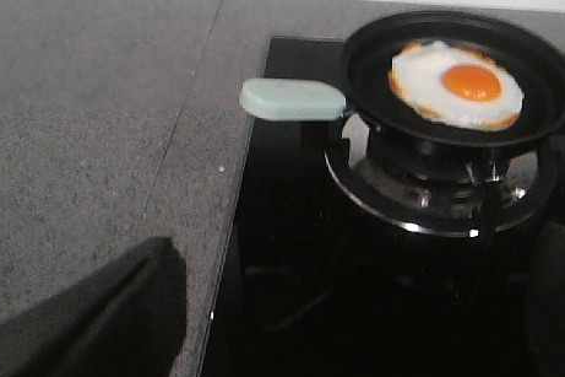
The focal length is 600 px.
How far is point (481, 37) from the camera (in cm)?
46.0
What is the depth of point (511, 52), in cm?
45.0
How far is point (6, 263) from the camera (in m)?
0.367
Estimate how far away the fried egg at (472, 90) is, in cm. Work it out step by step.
Real span ≈ 9.3 cm
Endpoints: (391, 69), (522, 103)
Span in the image = sqrt((522 - 391)^2 + (103 - 69)^2) = 135 px
Depth = focal length * real span / span in the image = 600 * 9.3 / 135 = 41.3 cm
